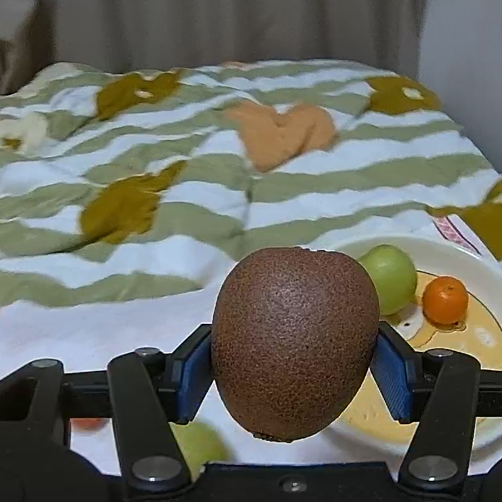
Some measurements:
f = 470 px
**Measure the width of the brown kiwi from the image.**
48 millimetres

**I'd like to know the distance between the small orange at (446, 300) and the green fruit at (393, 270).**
49 millimetres

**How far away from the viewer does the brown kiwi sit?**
123 millimetres

